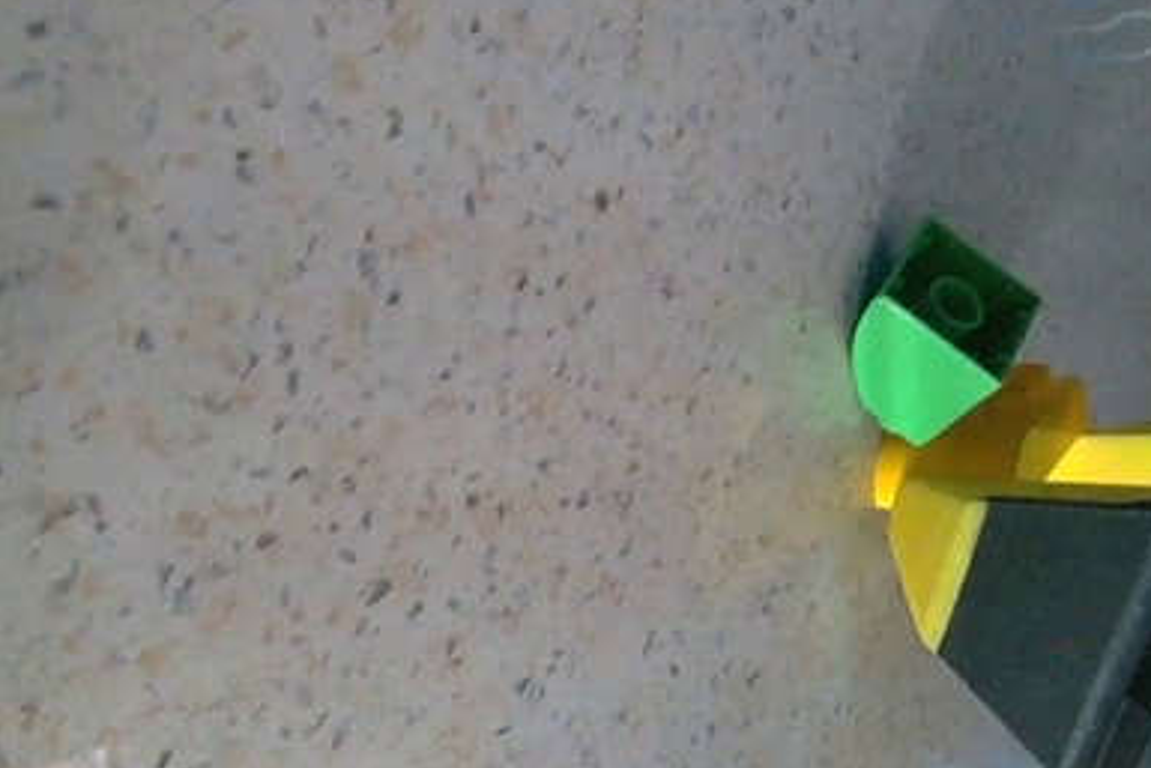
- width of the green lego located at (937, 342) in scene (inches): 1.2
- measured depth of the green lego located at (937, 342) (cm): 24.1
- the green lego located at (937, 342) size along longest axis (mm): 43
